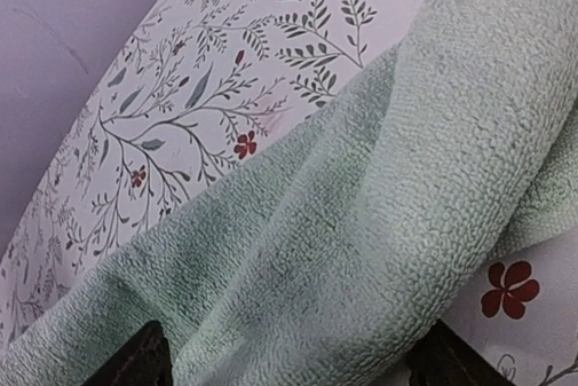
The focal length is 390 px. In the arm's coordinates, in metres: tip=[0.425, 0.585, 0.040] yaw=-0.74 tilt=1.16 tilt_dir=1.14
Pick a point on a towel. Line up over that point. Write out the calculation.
Towel: pixel (493, 131)
Where the gripper would land: (293, 339)
Offset right in the picture: about 0.062 m
Offset up in the picture: about 0.035 m
Picture right, in the arm's axes = (cos(yaw), sin(yaw)) = (cos(-0.74), sin(-0.74)) = (0.738, -0.674)
Picture up, in the arm's axes = (-sin(yaw), cos(yaw)) = (0.674, 0.738)
Move = offset right * picture right + offset up * picture up = 0.062 * (0.738, -0.674) + 0.035 * (0.674, 0.738) = (0.069, -0.016) m
Goal = tip + move = (0.425, 0.585) + (0.069, -0.016) = (0.494, 0.569) m
Distance to move = sqrt(0.069^2 + (-0.016)^2) = 0.071 m
Already lined up (within 0.02 m)? 0.071 >= 0.02, so no
